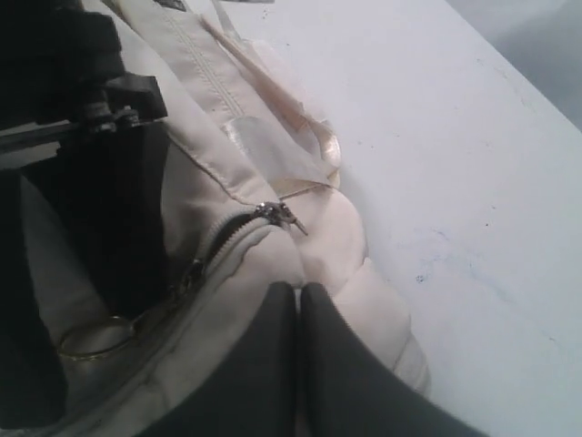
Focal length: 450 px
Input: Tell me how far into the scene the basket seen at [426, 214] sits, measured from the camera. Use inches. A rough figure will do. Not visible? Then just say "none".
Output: none
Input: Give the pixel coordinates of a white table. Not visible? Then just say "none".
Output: [474, 182]
